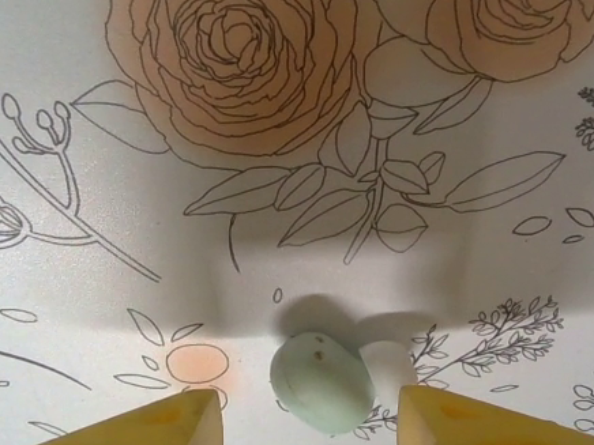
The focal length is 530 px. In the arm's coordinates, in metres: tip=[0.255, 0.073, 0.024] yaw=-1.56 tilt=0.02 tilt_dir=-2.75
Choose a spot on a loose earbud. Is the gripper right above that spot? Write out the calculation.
Loose earbud: at (322, 383)
Where the gripper would land: (309, 385)
Gap right in the image: about 0.003 m
Gap up in the image: about 0.001 m
Image right, in the arm's axes = (cos(yaw), sin(yaw)) = (cos(-1.56), sin(-1.56)) = (0.011, -1.000)
Image up, in the arm's axes = (-sin(yaw), cos(yaw)) = (1.000, 0.011)
Move = gap right * image right + gap up * image up = 0.003 * (0.011, -1.000) + 0.001 * (1.000, 0.011) = (0.001, -0.003) m
New position = tip + move = (0.255, 0.073) + (0.001, -0.003) = (0.256, 0.070) m
Distance to move = sqrt(0.001^2 + (-0.003)^2) = 0.003 m
Lined up (within 0.02 m)? 0.003 < 0.02, so yes
